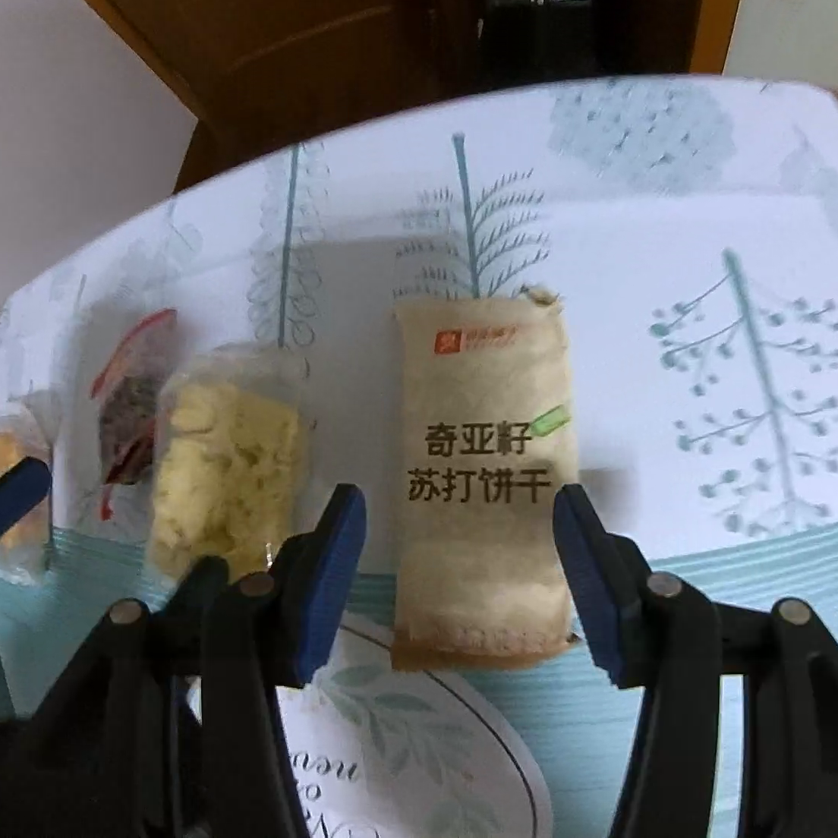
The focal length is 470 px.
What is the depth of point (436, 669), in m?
0.13
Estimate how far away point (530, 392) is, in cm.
14.2
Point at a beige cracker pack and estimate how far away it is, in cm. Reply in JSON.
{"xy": [483, 458], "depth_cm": 14.1}
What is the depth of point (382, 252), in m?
0.18
